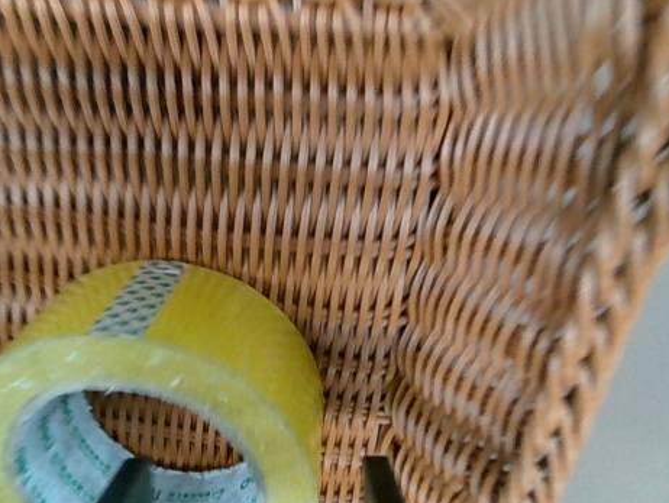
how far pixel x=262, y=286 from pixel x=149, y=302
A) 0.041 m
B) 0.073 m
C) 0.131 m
A)
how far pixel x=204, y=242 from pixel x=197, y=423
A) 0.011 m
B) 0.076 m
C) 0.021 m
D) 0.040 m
B)
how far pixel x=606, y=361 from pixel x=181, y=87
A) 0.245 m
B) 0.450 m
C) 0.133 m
C)
